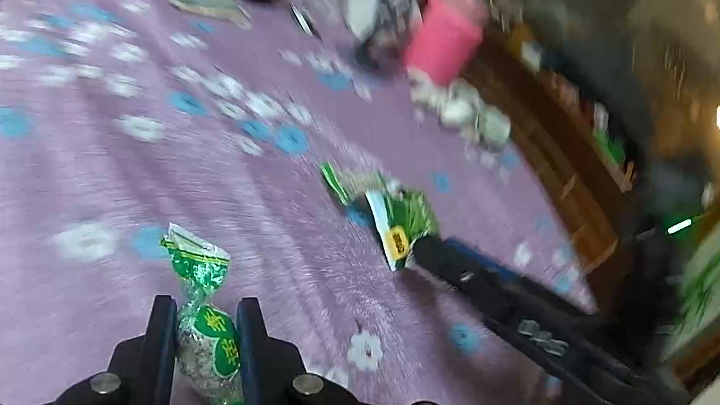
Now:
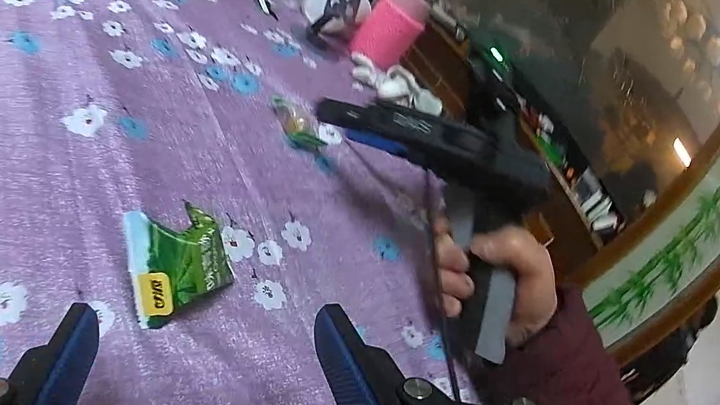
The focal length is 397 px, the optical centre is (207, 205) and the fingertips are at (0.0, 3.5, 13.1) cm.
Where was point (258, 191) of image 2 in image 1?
[320, 300]
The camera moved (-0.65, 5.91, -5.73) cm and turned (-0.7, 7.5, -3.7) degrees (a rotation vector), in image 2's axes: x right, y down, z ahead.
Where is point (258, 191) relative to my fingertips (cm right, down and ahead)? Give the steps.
Match in image 1: (320, 300)
Lens distortion: small
Without the rotation = (320, 300) rotated by (0.7, -7.5, 3.7) degrees = (259, 298)
Parallax in y = 298 − 191 = 107 px
Pixels from centre = 298 − 205 = 93 px
Depth = (focal length × move down − pixels from centre × move ahead) / parallax = (397 × 5.91 − 93 × (-5.73)) / 107 = (2346.27 − (-532.89)) / 107 = 2879.16 / 107 = 26.9 cm
Right of the camera = (x − centre x) × depth / focal length = (258 − 207) × 26.9 / 397 = 3.5 cm
Down from the camera = (y − centre y) × depth / focal length = (191 − 205) × 26.9 / 397 = -0.9 cm
From the fingertips = (right, down, depth) − fingertips = (3.5, -0.9, 26.9) − (0.0, 3.5, 13.1) = (3.5, -4.4, 13.8) cm
Would the fingertips close on that exact spot? no
